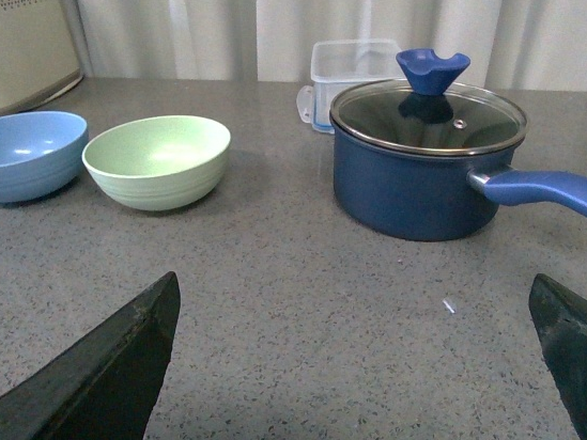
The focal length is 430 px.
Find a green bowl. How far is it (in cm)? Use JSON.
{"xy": [157, 162], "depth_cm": 46.1}
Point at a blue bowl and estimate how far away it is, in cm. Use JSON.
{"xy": [10, 173], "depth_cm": 37.5}
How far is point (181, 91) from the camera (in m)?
0.714
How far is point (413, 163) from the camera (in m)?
0.319
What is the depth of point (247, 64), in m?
0.765
